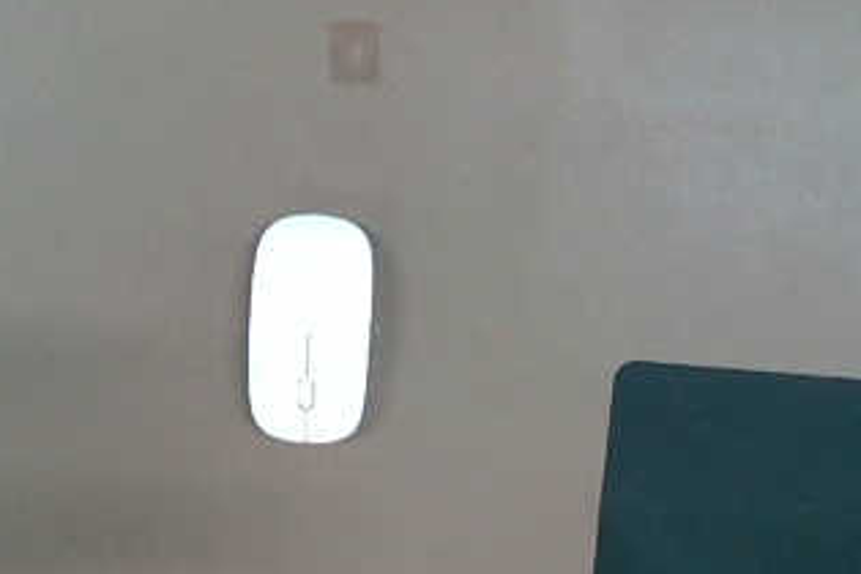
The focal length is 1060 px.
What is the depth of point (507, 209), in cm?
52.8
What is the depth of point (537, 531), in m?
0.547
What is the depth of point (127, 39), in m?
0.508
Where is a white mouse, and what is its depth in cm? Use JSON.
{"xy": [312, 304], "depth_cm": 51.8}
